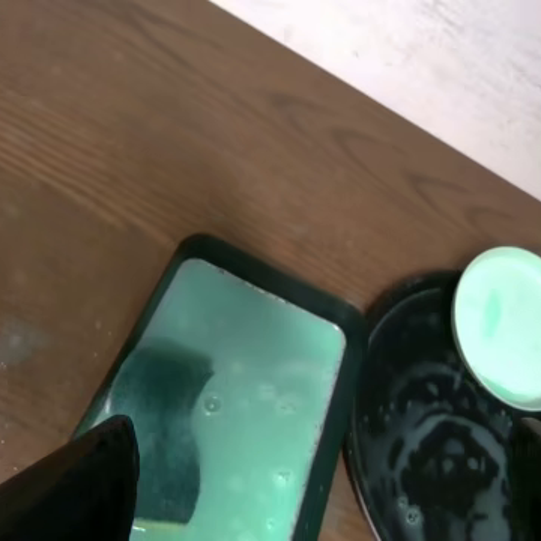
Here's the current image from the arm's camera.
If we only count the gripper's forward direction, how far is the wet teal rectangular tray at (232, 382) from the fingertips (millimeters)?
Roughly 255 millimeters ahead of the tips.
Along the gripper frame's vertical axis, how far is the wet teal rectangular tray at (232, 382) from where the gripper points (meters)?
Move 0.191 meters down.
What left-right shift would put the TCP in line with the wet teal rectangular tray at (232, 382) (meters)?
0.076 meters left.
